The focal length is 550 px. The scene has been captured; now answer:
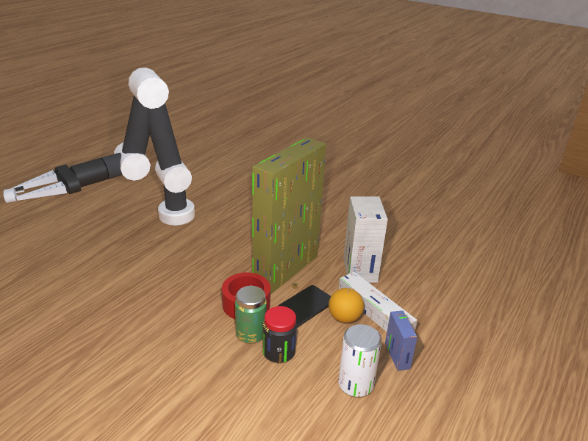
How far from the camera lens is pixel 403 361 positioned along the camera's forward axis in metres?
1.035

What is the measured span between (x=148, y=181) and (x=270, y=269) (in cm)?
63.7

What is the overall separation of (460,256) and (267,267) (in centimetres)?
51.1

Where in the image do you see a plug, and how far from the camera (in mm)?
(10, 195), 1221 mm

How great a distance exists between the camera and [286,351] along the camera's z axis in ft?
3.388

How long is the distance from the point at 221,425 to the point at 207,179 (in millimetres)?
880

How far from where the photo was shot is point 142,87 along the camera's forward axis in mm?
1219

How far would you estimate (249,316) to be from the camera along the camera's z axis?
1048 mm

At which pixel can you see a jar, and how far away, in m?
[279,334], 1.008 m

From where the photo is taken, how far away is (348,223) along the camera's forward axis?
1.269m

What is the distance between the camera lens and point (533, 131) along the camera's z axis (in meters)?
2.093

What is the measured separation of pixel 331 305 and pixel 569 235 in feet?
2.497

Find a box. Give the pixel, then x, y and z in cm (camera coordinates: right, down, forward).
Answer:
[400, 340], at (19.8, 22.3, 101.7)

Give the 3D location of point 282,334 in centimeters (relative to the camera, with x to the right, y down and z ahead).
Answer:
(-2.1, 20.9, 100.8)

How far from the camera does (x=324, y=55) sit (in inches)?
112.26

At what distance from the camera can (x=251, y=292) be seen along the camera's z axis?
1063 mm

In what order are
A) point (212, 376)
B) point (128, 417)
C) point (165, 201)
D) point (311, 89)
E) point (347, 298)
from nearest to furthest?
point (128, 417) < point (212, 376) < point (347, 298) < point (165, 201) < point (311, 89)

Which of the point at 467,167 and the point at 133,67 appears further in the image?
the point at 133,67

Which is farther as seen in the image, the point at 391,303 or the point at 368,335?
the point at 391,303

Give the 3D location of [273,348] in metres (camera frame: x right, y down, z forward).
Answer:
(-0.039, 0.239, 1.026)
